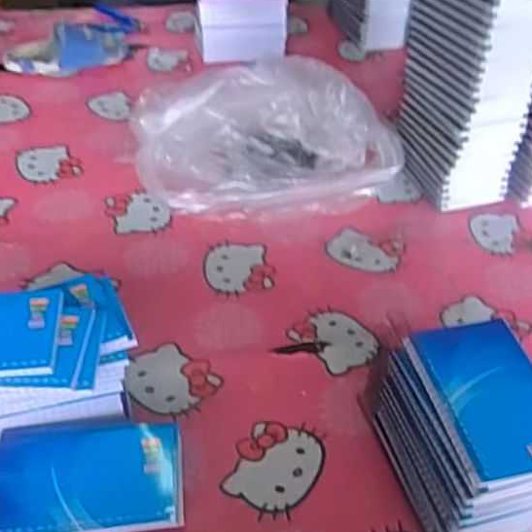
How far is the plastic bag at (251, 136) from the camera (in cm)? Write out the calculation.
Edge pixels: (136, 166), (391, 127)
Real span ≈ 30.4 cm
Apparent span = √((391 - 136)² + (166 - 127)²) = 258 px
Focal length ≈ 680 px
Distance from the camera = focal length · real span / apparent span = 680 · 30.4 / 258 = 80.1 cm
